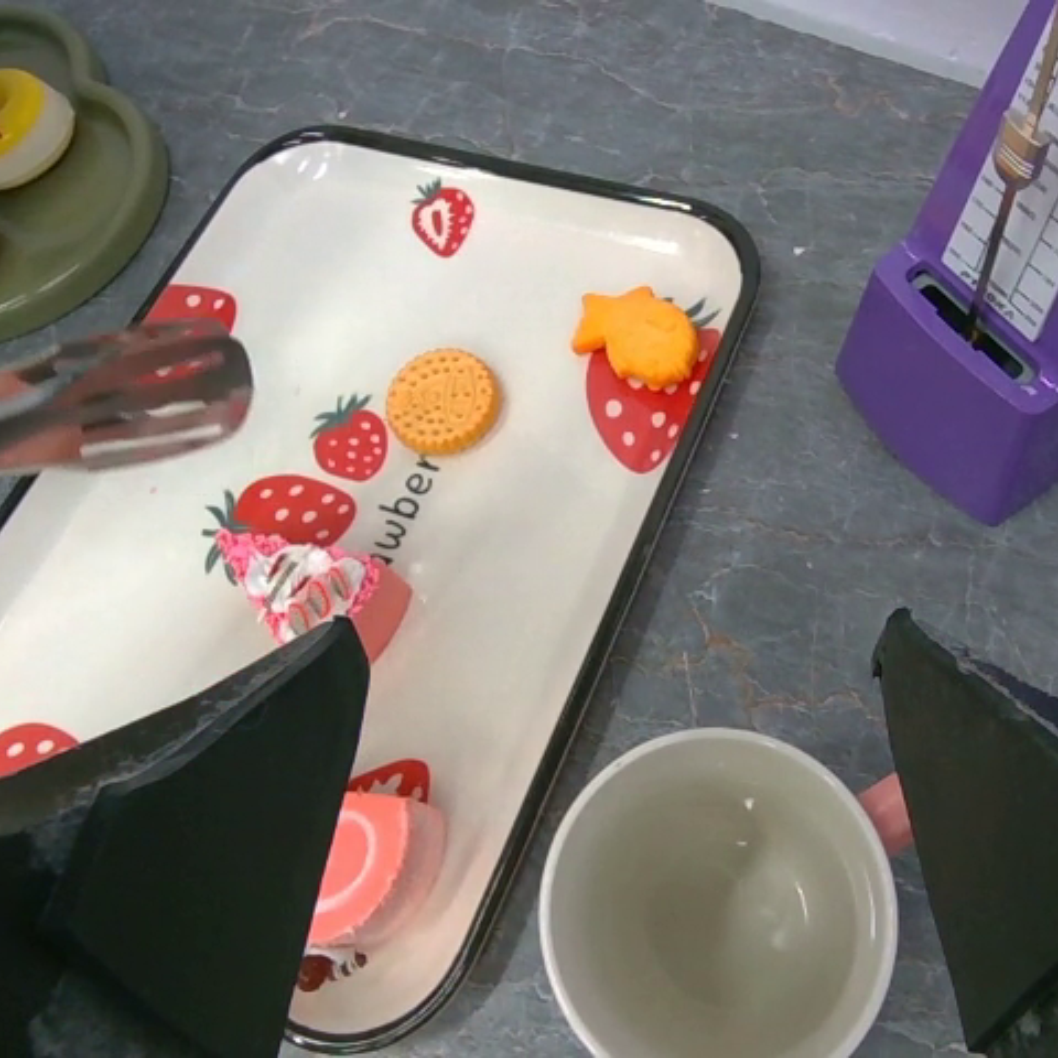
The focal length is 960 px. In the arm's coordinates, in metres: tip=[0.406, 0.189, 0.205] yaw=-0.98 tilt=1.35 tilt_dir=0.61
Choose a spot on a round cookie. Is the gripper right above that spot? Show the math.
Round cookie: at (441, 400)
Where the gripper would land: (666, 773)
Gap right in the image ≈ -0.095 m
Gap up in the image ≈ 0.174 m
Image right, in the arm's axes = (cos(yaw), sin(yaw)) = (cos(-0.98), sin(-0.98)) = (0.557, -0.830)
Image up, in the arm's axes = (-sin(yaw), cos(yaw)) = (0.830, 0.557)
Move = gap right × image right + gap up × image up = -0.095 × (0.557, -0.830) + 0.174 × (0.830, 0.557) = (0.092, 0.176) m
Goal = tip + move = (0.406, 0.189) + (0.092, 0.176) = (0.498, 0.365) m
Length of the move = √(0.092² + 0.176²) = 0.199 m
Lined up (within 0.02 m)? 0.199 ≥ 0.02, so no
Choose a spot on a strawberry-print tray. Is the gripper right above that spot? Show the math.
Strawberry-print tray: at (538, 530)
Where the gripper would land: (666, 773)
Gap right in the image ≈ -0.054 m
Gap up in the image ≈ 0.116 m
Image right, in the arm's axes = (cos(yaw), sin(yaw)) = (cos(-0.98), sin(-0.98)) = (0.557, -0.830)
Image up, in the arm's axes = (-sin(yaw), cos(yaw)) = (0.830, 0.557)
Move = gap right × image right + gap up × image up = -0.054 × (0.557, -0.830) + 0.116 × (0.830, 0.557) = (0.066, 0.109) m
Goal = tip + move = (0.406, 0.189) + (0.066, 0.109) = (0.472, 0.298) m
Length of the move = √(0.066² + 0.109²) = 0.127 m
Lined up (within 0.02 m)? 0.127 ≥ 0.02, so no
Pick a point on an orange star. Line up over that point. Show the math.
Orange star: at (638, 336)
Where the gripper would land: (666, 773)
Gap right in the image ≈ -0.013 m
Gap up in the image ≈ 0.191 m
Image right, in the arm's axes = (cos(yaw), sin(yaw)) = (cos(-0.98), sin(-0.98)) = (0.557, -0.830)
Image up, in the arm's axes = (-sin(yaw), cos(yaw)) = (0.830, 0.557)
Move = gap right × image right + gap up × image up = -0.013 × (0.557, -0.830) + 0.191 × (0.830, 0.557) = (0.151, 0.117) m
Goal = tip + move = (0.406, 0.189) + (0.151, 0.117) = (0.557, 0.306) m
Length of the move = √(0.151² + 0.117²) = 0.191 m
Lined up before moving (within 0.02 m)? 0.191 ≥ 0.02, so no
